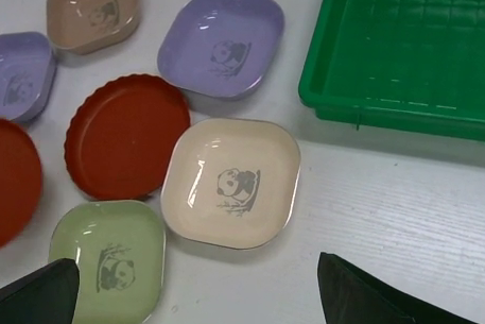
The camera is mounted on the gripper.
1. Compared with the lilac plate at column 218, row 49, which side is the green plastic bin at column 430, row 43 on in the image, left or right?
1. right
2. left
1.
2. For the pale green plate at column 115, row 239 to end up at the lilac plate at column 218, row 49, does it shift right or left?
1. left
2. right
2.
